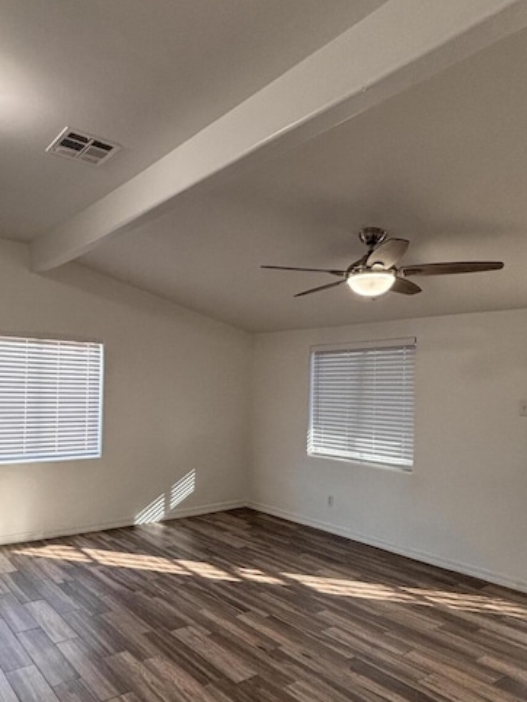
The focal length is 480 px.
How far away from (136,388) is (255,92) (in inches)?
148

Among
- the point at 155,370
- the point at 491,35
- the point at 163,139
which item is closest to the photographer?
the point at 491,35

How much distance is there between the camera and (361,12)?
6.00 ft

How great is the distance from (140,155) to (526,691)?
11.9 ft

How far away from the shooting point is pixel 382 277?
115 inches

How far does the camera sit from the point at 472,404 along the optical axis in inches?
180

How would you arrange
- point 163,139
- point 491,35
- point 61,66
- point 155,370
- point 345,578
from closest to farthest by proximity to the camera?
point 491,35, point 61,66, point 163,139, point 345,578, point 155,370

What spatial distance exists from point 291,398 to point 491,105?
428cm

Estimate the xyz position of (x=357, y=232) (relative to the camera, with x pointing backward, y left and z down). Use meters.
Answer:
(-3.35, -0.57, -0.75)

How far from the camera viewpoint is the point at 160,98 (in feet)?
7.41

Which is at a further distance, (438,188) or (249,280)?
(249,280)

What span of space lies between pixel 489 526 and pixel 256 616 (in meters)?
2.28

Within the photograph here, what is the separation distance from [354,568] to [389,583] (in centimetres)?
37

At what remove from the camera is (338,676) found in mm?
2608

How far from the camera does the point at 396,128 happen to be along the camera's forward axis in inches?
91.0

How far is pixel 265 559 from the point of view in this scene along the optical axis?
441cm

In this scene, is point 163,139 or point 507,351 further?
point 507,351

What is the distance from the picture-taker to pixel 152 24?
1820 mm

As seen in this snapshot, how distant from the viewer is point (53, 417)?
15.2ft

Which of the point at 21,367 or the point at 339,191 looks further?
the point at 21,367

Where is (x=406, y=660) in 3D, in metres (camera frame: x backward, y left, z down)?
(-2.86, -0.82, 1.84)

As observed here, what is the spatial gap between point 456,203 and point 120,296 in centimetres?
358

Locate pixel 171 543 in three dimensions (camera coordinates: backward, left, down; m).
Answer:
(-4.66, 0.98, 2.00)
